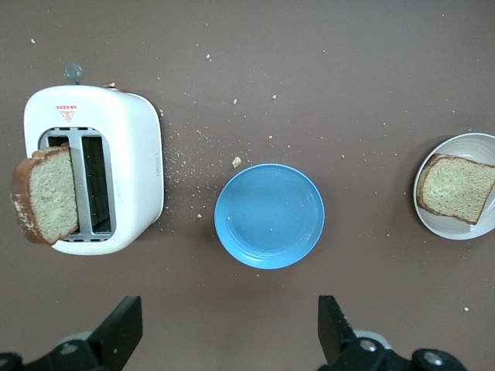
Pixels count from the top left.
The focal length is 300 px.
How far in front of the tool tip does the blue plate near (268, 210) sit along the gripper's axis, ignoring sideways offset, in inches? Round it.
Roughly 15 inches.
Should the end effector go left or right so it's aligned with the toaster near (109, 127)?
Hmm, left.
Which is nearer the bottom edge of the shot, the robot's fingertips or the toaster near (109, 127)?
The robot's fingertips are nearer the bottom of the shot than the toaster near (109, 127).
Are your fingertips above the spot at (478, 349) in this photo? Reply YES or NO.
YES.
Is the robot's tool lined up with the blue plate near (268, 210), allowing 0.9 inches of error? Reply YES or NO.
NO
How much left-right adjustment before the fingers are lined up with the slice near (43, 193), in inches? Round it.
About 9 inches left.
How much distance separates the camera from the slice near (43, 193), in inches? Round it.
I'd say 13 inches.
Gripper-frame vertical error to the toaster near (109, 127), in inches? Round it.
Looks like 5 inches up.
